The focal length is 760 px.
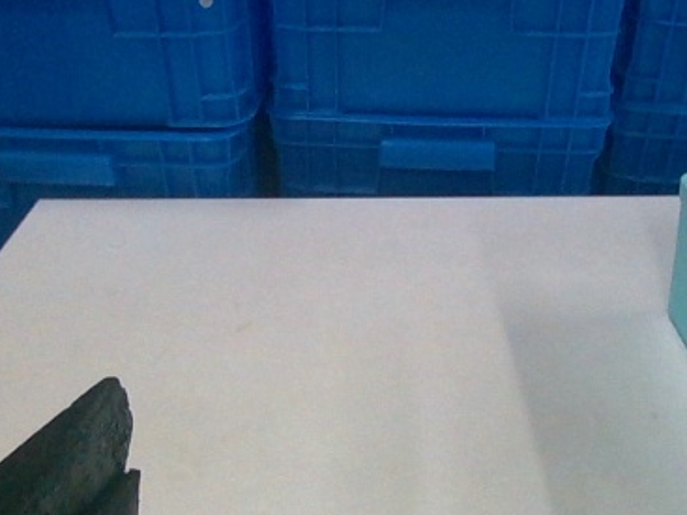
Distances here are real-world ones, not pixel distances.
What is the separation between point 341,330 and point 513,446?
5.54 inches

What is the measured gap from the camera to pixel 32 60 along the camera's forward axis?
0.614 meters

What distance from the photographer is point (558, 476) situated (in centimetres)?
39.5

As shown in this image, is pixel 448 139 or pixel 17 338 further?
pixel 448 139

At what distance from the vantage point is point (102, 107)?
0.634 meters

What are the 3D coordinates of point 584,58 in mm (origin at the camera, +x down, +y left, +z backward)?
(-170, -207, -629)

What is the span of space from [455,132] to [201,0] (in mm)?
244

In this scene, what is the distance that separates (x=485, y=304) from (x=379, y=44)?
0.251m

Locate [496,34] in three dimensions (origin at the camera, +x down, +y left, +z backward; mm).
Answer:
(-187, -129, -619)

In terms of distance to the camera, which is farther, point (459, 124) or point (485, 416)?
point (459, 124)

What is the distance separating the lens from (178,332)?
19.93 inches

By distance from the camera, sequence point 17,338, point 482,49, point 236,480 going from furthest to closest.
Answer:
point 482,49
point 17,338
point 236,480

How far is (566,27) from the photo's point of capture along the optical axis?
61.3 centimetres

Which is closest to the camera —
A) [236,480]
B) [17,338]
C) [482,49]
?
[236,480]

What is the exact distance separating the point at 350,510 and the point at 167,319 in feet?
0.657

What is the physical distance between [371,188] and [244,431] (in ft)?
1.091

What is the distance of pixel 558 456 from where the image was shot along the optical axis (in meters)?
0.405

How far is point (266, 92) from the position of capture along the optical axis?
0.685 m

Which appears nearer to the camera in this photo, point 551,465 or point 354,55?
point 551,465

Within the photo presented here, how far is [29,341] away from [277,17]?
32.1cm

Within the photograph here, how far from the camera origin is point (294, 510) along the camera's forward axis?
1.261ft

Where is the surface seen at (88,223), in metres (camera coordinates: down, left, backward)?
(-0.028, 0.205, -0.621)

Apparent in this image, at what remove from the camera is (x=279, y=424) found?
43.4 cm
